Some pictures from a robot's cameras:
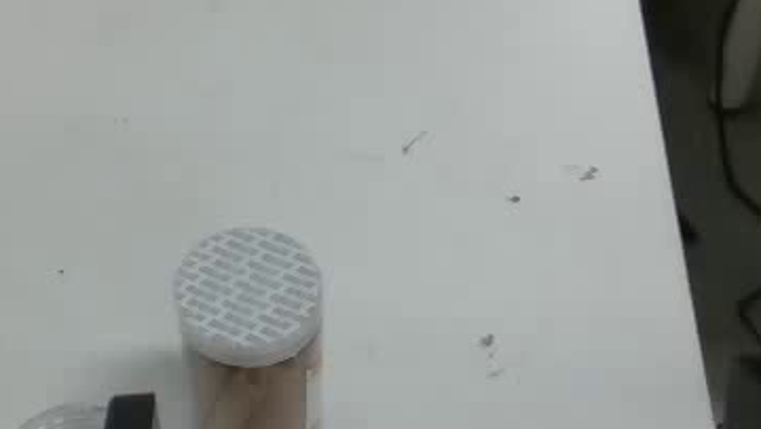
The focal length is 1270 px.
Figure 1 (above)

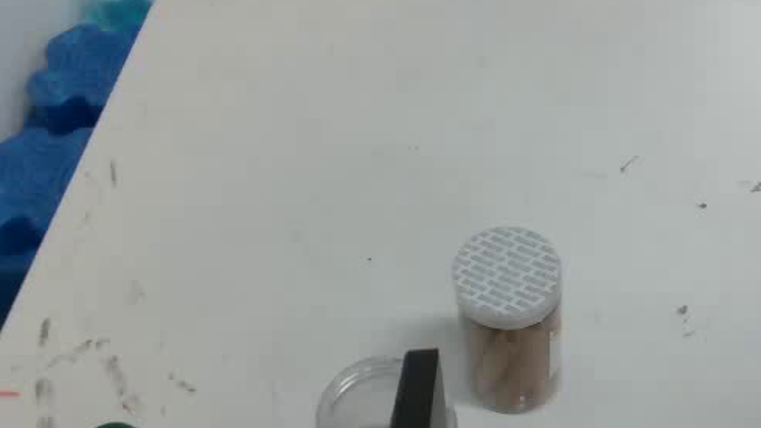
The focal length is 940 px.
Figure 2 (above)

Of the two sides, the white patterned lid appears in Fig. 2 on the right.
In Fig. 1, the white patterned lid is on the left.
